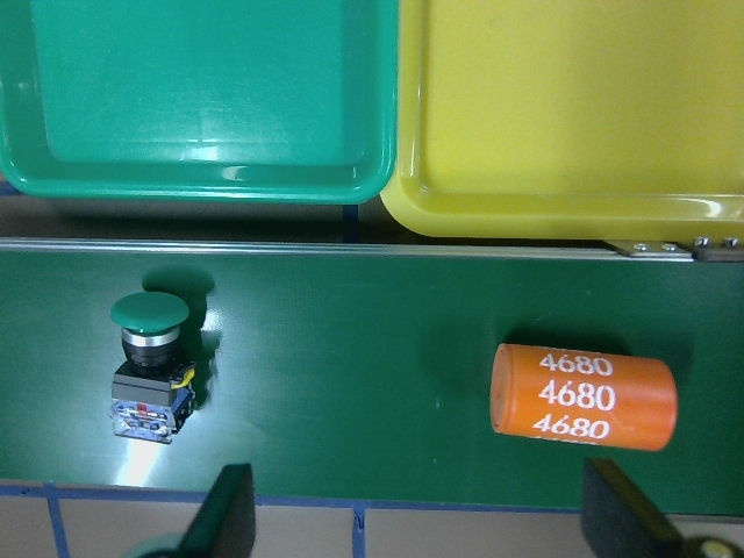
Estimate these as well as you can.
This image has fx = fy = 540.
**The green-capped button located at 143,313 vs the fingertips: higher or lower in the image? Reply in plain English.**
The green-capped button located at 143,313 is higher in the image.

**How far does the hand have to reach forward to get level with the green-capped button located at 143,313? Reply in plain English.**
In the pointing direction, the distance still to close between the jaws and the green-capped button located at 143,313 is 13.3 centimeters.

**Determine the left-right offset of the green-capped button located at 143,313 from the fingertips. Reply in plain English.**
The arm's lateral step to align the jaws with the green-capped button located at 143,313 is 13.6 centimeters left.

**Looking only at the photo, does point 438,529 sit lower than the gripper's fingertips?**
Yes.

